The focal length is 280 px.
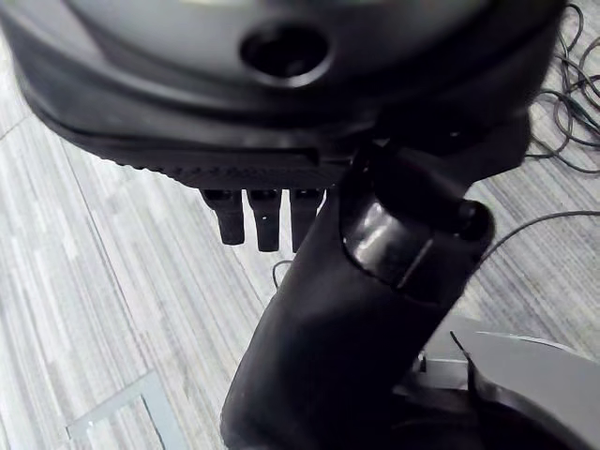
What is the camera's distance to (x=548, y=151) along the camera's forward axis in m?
0.56

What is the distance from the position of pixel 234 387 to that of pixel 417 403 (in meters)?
0.06

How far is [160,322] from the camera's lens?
716mm

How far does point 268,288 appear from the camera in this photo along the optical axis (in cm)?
65.8

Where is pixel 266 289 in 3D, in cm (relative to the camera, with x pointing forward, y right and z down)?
(65.9, -11.0, 12.3)

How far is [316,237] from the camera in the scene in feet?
0.21

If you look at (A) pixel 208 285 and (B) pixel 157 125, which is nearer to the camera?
(B) pixel 157 125

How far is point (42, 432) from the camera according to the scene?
77.5 cm

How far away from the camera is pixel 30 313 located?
816 millimetres

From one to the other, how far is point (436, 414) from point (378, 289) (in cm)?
7.2

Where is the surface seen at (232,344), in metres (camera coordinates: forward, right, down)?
(0.668, -0.191, 0.255)

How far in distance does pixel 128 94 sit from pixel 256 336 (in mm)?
67

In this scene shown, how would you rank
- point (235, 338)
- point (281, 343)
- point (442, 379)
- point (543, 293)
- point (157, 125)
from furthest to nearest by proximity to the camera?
1. point (235, 338)
2. point (543, 293)
3. point (442, 379)
4. point (281, 343)
5. point (157, 125)

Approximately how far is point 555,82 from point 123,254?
1.08 metres

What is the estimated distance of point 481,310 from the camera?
0.56 metres

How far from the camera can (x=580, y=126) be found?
1.795ft

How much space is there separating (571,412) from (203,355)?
71.6 cm

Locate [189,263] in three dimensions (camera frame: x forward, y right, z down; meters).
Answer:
(0.711, -0.312, 0.068)

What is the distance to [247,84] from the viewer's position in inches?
1.77

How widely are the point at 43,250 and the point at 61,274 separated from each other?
0.10m

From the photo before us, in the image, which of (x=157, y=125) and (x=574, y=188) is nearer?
(x=157, y=125)

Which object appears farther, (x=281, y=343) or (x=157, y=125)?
(x=281, y=343)

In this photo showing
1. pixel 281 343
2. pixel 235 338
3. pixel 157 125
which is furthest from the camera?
pixel 235 338
